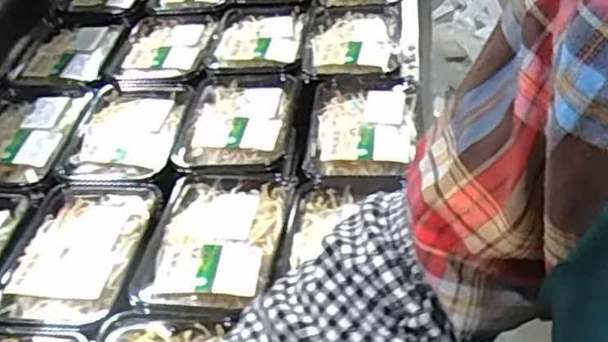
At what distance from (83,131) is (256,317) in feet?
1.538

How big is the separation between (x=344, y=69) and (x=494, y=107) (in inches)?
20.51

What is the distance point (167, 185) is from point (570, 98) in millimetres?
523

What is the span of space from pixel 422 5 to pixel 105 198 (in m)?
0.797

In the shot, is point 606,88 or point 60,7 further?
point 60,7

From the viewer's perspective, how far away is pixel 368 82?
774mm

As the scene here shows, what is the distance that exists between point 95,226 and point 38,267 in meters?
0.066

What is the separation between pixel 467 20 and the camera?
2.750 meters

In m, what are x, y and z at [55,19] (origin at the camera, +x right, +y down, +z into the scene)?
(-0.383, -0.233, 0.993)

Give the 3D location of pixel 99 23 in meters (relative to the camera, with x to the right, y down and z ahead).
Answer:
(-0.304, -0.219, 0.957)

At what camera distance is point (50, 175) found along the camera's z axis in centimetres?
69.8

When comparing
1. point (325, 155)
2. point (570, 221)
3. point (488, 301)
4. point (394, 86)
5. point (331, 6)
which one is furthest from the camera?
point (331, 6)

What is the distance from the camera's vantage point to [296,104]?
0.760 metres

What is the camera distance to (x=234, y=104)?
773mm

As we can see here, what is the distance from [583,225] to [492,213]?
4.5 cm

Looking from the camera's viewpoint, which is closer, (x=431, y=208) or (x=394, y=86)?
(x=431, y=208)

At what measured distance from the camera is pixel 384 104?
74.3 cm

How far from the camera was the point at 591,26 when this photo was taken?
207 mm

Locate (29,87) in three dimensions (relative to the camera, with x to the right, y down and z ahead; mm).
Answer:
(-359, -108, 842)

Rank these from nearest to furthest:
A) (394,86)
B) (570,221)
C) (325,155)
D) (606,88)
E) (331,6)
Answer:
(606,88) → (570,221) → (325,155) → (394,86) → (331,6)

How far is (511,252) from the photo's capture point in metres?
0.285

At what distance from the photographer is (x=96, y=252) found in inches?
23.94
